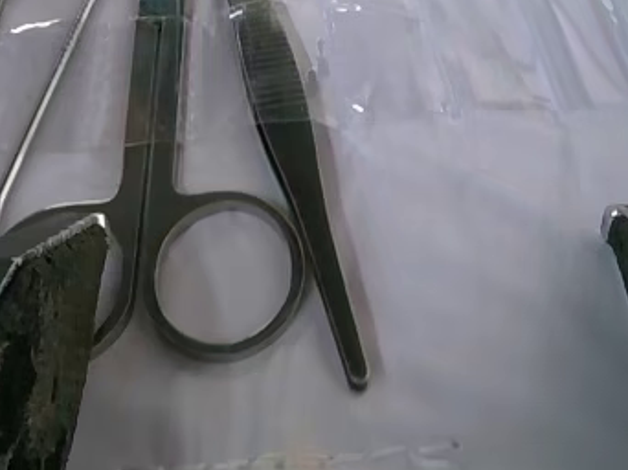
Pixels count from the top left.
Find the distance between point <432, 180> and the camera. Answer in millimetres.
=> approx. 115 millimetres
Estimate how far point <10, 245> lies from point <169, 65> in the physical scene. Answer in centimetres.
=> approx. 6.4 centimetres
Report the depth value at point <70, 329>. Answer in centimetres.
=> approx. 8.6 centimetres
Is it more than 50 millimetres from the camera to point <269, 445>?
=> yes
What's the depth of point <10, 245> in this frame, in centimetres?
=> approx. 7.8 centimetres
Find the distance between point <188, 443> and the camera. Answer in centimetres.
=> approx. 9.4 centimetres
